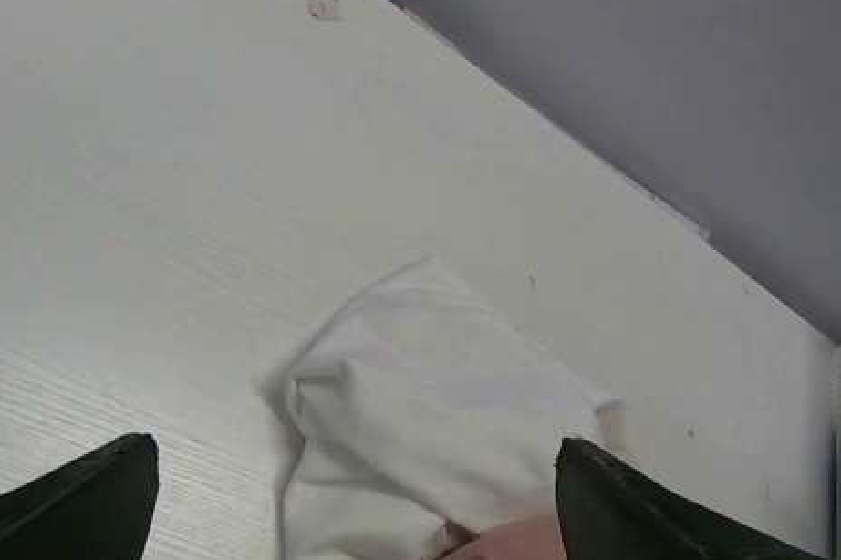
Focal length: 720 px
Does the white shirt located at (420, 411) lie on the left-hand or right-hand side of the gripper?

right

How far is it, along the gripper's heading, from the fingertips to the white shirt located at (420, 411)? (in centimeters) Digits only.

14.9

